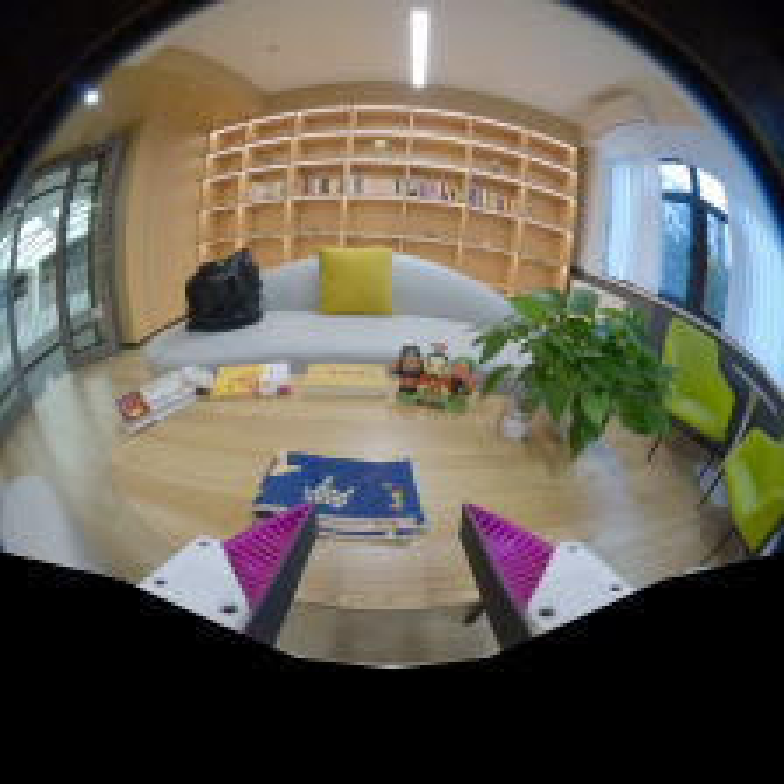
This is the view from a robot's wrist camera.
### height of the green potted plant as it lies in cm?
32 cm

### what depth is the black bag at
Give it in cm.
113 cm

